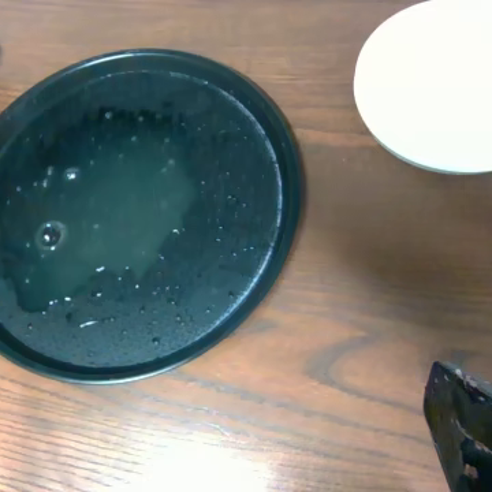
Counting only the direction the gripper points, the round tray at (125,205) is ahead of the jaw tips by 35 cm.
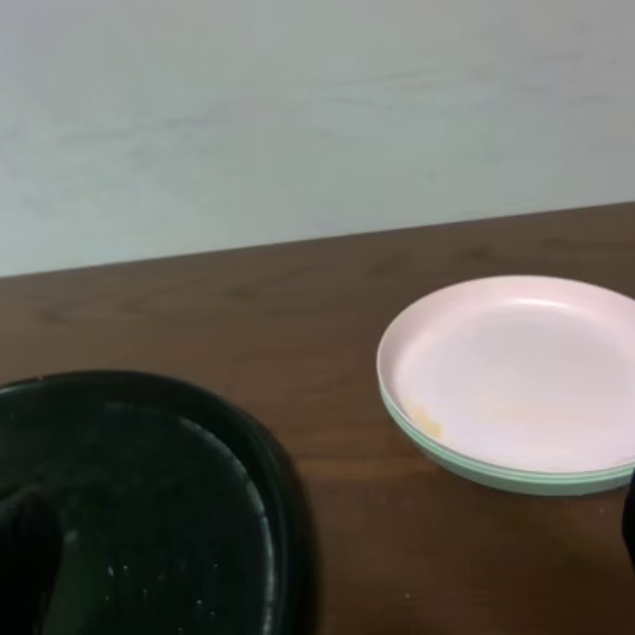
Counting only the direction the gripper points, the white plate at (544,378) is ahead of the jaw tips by 24 cm.
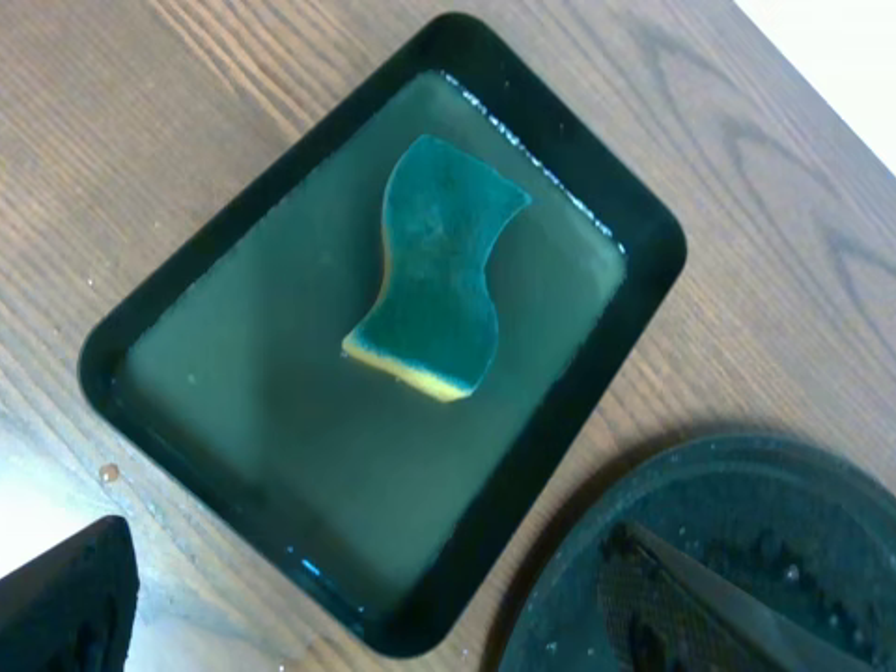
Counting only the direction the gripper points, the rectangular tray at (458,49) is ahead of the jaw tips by 29 cm.
